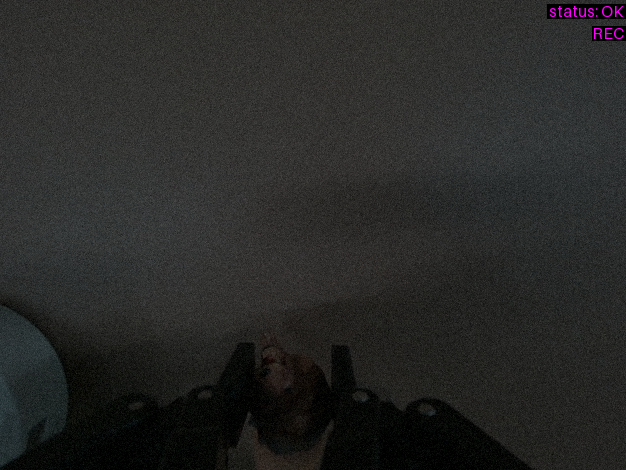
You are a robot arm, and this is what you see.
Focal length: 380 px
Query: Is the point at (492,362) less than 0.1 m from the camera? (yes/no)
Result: no
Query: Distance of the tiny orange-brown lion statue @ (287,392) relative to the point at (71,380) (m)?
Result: ~0.152 m
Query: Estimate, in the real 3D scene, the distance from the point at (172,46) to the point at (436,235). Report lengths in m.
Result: ~0.181 m
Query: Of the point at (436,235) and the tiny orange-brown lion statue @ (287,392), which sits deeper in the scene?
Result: the point at (436,235)
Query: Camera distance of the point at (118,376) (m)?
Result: ~0.217 m
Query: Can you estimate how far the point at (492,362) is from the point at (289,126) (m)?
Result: ~0.184 m
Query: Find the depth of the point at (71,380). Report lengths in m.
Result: ~0.216 m
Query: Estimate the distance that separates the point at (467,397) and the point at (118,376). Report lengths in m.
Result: ~0.206 m
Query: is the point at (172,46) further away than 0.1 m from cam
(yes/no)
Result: yes
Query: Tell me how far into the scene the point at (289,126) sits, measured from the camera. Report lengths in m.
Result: ~0.212 m
